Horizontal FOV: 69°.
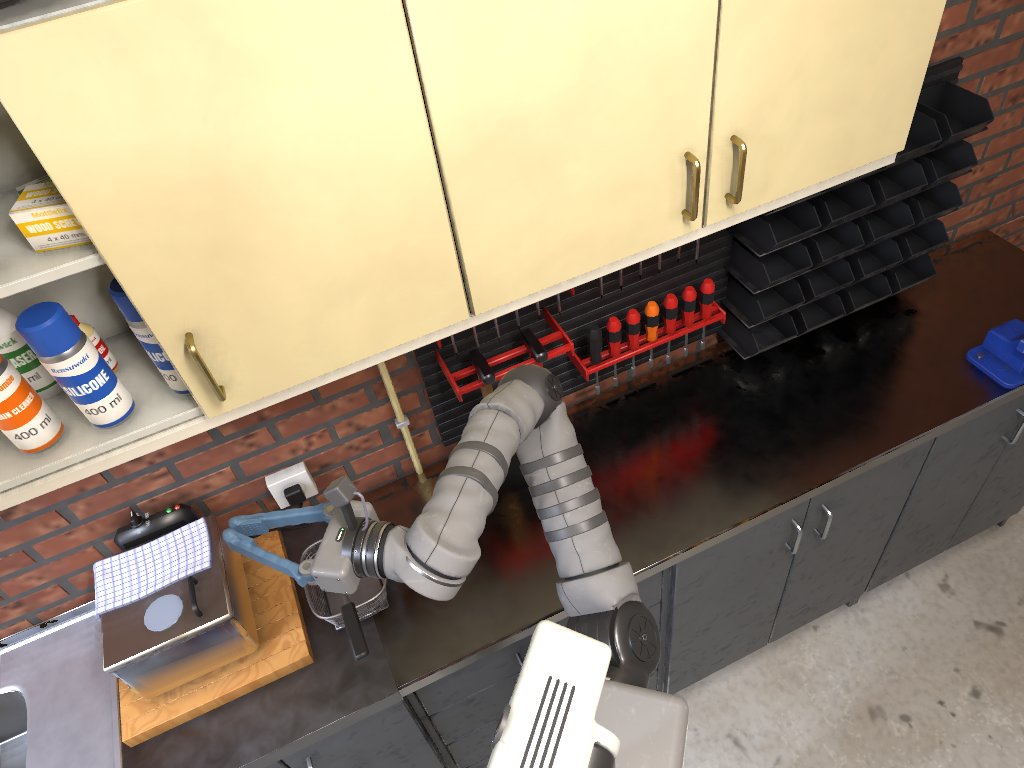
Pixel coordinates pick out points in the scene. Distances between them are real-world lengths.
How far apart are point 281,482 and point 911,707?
5.966 ft

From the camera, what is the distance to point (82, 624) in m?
1.541

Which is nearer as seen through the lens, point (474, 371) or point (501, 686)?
point (474, 371)

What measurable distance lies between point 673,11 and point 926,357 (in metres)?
1.195

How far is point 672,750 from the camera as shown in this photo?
864mm

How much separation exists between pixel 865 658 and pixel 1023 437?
2.533 feet

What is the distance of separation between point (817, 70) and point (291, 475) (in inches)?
46.95

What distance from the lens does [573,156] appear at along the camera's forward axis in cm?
101.4

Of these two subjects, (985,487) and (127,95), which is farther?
(985,487)

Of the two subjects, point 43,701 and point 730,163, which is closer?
point 730,163

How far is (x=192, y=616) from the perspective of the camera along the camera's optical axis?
4.266ft

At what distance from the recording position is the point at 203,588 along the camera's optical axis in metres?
1.337

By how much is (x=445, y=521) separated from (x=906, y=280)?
152.6 centimetres

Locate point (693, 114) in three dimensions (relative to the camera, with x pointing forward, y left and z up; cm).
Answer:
(105.1, -25.8, 38.3)

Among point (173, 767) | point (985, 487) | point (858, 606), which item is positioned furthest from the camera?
point (858, 606)

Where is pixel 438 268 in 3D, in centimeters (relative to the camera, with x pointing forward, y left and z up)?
(104.1, 10.3, 16.3)

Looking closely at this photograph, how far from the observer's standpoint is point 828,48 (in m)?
1.075

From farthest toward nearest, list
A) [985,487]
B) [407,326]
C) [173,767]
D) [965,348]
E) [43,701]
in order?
[985,487] > [965,348] > [43,701] > [173,767] > [407,326]

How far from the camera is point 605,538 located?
1044 millimetres

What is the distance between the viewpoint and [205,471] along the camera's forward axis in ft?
4.778

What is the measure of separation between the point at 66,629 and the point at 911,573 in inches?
91.43

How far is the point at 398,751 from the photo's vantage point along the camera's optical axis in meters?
1.557

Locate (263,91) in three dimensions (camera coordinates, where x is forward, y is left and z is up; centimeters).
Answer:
(79.6, 26.8, 31.5)
